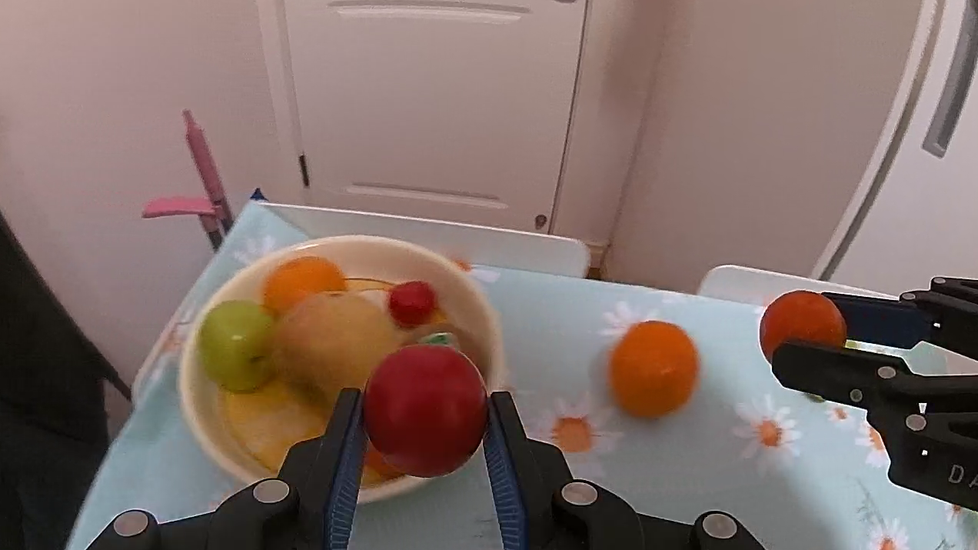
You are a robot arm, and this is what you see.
how wide is the red apple near <424, 401>, more than 1.8 inches? Answer: No.
Can you tell me whether the small red fruit near <411, 303> or the green apple near <236, 331> is closer to the camera? Answer: The green apple.
